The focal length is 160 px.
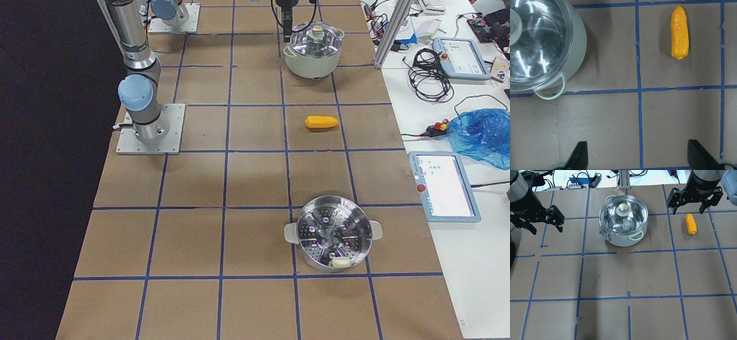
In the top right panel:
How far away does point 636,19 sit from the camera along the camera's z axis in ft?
1.479

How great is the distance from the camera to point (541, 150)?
0.480m

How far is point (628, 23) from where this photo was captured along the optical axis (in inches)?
17.78

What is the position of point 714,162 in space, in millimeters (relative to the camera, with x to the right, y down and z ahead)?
(60, 54, 111)

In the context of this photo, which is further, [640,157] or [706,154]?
[640,157]

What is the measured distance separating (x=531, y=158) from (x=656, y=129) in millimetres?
380

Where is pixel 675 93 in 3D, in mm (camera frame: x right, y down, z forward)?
(143, 26, 468)

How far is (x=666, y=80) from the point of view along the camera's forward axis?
0.465 meters

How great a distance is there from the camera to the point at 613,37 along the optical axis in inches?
17.89

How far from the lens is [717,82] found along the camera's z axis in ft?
1.528

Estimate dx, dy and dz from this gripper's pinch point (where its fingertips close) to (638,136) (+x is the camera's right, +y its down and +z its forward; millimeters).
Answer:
(28, 93, 317)

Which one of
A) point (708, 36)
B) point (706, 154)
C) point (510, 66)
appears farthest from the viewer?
point (708, 36)

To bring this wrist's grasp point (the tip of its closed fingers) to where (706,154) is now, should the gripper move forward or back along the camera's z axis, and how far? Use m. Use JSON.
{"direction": "back", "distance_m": 0.042}

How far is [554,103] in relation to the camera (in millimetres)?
469

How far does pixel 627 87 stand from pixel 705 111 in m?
0.235

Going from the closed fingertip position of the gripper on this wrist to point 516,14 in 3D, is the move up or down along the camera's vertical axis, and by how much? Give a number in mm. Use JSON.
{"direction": "up", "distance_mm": 182}

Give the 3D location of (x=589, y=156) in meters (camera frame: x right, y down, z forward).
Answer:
(-0.105, 0.212, 0.481)

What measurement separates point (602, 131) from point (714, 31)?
1.397ft

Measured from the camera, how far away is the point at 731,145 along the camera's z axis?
0.480 m

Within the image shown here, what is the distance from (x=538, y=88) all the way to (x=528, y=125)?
19.8 cm

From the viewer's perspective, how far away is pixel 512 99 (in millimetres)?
469

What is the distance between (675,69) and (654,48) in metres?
0.084

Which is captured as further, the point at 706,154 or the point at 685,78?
the point at 685,78

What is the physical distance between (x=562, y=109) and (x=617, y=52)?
229 mm

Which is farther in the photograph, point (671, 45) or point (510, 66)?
point (671, 45)

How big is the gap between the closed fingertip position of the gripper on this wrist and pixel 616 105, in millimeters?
313

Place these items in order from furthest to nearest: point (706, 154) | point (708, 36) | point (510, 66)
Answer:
point (708, 36) → point (510, 66) → point (706, 154)
